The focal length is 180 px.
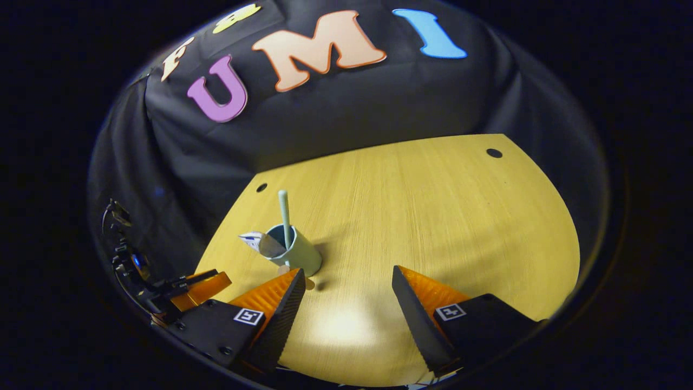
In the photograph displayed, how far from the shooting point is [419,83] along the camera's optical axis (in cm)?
36.4

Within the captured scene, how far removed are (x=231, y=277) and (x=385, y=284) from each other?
0.362 m

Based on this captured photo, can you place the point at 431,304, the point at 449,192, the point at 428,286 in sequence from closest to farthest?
the point at 431,304 → the point at 428,286 → the point at 449,192

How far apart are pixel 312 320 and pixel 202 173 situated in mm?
791

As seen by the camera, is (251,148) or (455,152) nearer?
(455,152)

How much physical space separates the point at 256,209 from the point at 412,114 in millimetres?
591

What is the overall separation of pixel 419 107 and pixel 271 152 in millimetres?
543

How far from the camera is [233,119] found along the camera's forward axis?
45.6 cm

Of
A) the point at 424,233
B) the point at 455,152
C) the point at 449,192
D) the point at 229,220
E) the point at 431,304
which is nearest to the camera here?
the point at 431,304

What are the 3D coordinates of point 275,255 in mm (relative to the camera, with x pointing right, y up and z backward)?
(-102, -90, -220)

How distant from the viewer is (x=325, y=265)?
0.291 m

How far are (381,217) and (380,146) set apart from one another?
0.328 meters

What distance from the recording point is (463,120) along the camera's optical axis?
425 millimetres

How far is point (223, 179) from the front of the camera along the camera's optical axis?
0.623 metres

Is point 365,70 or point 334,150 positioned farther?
point 334,150

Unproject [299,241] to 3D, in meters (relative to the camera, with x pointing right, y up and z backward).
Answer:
(-0.070, -0.070, -0.241)

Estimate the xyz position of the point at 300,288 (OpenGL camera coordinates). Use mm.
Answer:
(-38, -83, -121)

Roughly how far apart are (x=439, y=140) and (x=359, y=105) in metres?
0.288

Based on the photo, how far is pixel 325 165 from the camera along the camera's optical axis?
56.2cm

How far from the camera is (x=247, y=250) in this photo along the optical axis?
1.210ft

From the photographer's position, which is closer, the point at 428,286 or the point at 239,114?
the point at 428,286

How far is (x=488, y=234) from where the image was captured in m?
0.223

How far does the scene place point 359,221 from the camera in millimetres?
346
